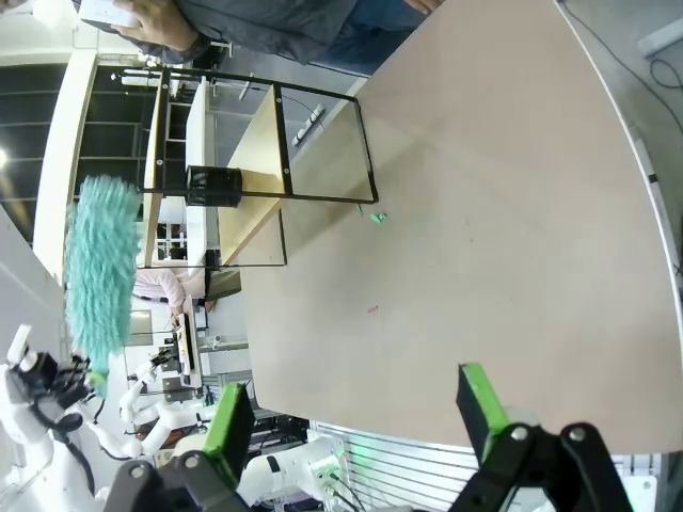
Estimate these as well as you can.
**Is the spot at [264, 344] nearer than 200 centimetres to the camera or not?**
yes

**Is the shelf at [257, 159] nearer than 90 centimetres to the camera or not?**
yes

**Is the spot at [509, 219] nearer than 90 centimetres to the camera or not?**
yes

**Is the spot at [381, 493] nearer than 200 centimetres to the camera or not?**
yes

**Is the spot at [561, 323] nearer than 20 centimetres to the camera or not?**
no

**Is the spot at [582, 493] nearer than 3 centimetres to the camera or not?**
no

